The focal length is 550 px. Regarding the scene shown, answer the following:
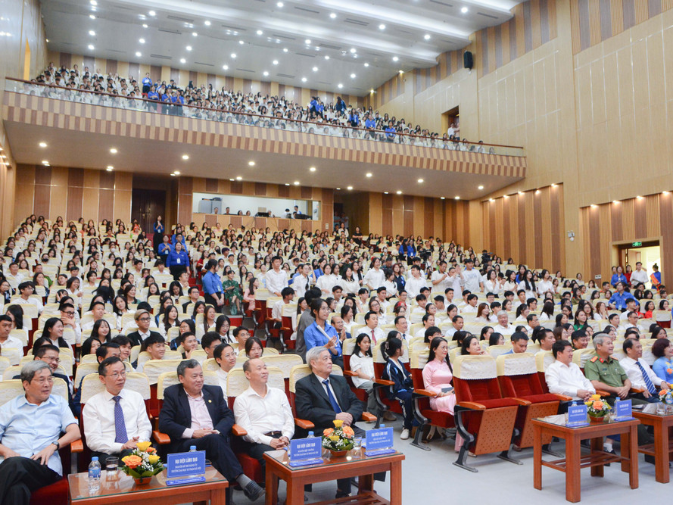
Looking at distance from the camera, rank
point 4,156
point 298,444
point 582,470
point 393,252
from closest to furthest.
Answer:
point 298,444 < point 582,470 < point 4,156 < point 393,252

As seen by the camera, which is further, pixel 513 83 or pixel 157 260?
pixel 513 83

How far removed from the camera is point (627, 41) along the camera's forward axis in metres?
12.2

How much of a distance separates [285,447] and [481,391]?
1847 millimetres

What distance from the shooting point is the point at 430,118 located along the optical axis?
18389 mm

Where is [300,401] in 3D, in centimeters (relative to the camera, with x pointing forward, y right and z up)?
(370, -24, -101)

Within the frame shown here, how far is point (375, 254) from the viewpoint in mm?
13708

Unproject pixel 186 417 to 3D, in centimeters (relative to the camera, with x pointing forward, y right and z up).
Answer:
(331, -90, -99)

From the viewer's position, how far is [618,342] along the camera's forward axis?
5.47 metres

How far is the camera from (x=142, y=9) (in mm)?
14630

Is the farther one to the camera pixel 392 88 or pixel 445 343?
pixel 392 88

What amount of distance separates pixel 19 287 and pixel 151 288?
5.20 ft

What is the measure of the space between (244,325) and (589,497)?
5.90 m

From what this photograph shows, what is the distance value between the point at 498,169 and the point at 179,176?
9.15m

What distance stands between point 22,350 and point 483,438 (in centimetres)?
388

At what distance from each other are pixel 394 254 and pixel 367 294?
638 centimetres

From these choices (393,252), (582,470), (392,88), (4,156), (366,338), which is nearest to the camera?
(582,470)

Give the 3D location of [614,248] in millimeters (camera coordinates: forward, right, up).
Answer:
(12884, 6598, 90)

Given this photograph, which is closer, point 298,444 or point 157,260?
point 298,444

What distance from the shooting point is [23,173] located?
1511 centimetres

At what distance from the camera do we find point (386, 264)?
36.9ft

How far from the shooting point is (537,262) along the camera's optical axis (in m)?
15.1

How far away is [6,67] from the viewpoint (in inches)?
413
